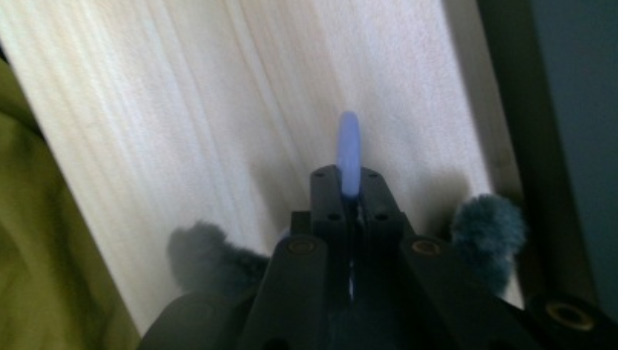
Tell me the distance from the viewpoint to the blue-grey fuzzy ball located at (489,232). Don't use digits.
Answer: seventy-nine millimetres
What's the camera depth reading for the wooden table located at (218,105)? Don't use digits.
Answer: one hundred fourteen millimetres
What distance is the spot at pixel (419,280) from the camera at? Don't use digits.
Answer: sixty millimetres
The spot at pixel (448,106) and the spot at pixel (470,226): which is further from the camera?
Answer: the spot at pixel (448,106)
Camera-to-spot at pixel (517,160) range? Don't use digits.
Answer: one hundred six millimetres
